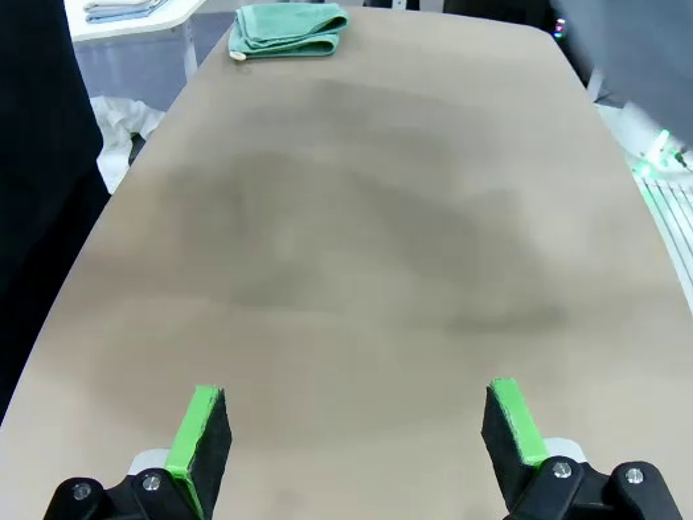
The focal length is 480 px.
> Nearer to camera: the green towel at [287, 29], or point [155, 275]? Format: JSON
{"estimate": "point [155, 275]"}
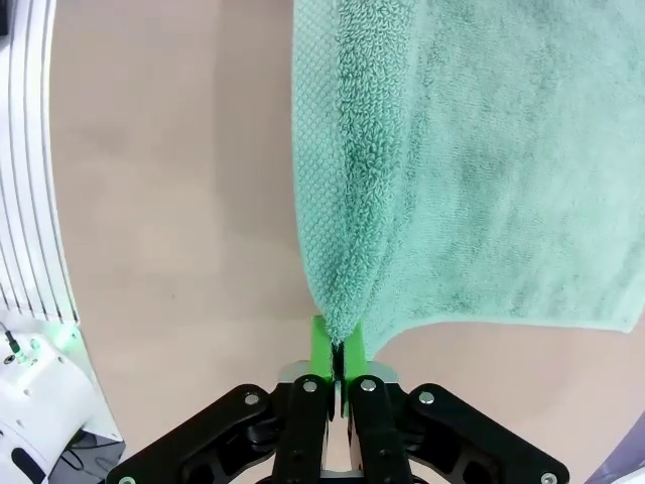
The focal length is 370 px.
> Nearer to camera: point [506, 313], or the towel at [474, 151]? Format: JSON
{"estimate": "towel at [474, 151]"}
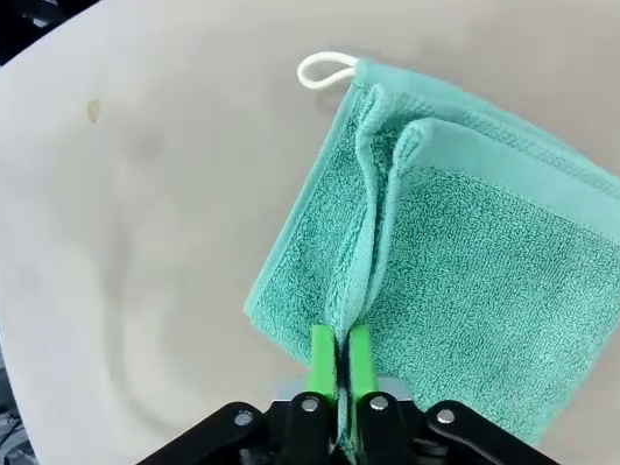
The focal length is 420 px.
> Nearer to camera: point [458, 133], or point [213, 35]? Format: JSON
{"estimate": "point [458, 133]"}
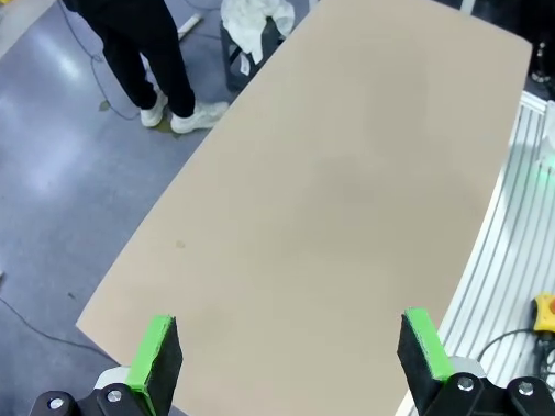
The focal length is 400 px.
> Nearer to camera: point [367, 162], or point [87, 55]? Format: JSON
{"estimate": "point [367, 162]"}
